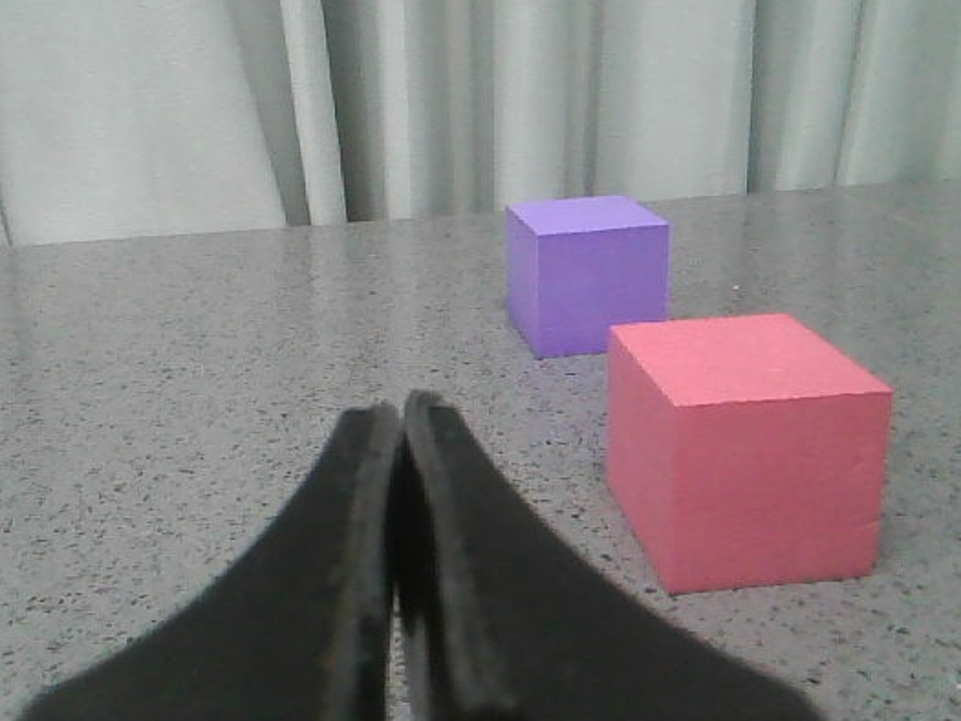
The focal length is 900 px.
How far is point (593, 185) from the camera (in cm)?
71.3
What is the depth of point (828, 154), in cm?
69.1
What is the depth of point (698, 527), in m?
0.249
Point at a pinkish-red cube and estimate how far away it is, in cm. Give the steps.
Position in the image: (747, 430)
Opposite edges: (608, 453), (885, 453)
Size in the image = 885 - 608 = 277 px
True size ≈ 8.1 cm
Depth = focal length × true size / size in the image = 900 × 8.1 / 277 = 26.3 cm
